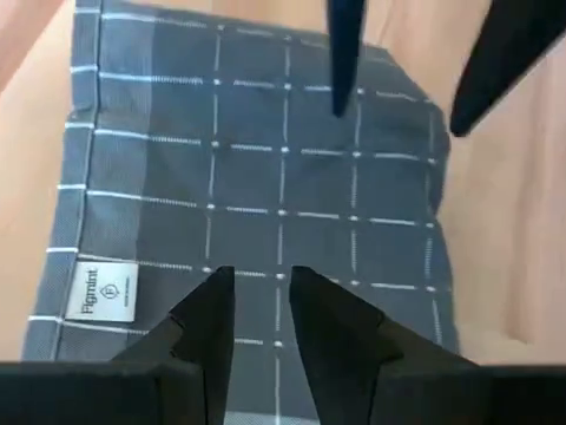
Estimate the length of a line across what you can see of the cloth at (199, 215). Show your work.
Physical size ≈ 21.3 cm
Endpoints: (59, 194), (446, 253)
Apparent size = √((446 − 59)² + (253 − 194)²) = 391 px
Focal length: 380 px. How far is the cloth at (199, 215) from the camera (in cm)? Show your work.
Distance = focal length × physical size / apparent size = 380 × 21.3 / 391 = 20.7 cm
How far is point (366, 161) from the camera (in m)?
0.22
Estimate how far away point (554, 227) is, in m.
0.22
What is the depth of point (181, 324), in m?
0.07
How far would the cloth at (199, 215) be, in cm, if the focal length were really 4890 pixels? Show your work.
Distance = focal length × physical size / apparent size = 4890 × 21.3 / 391 = 266.4 cm
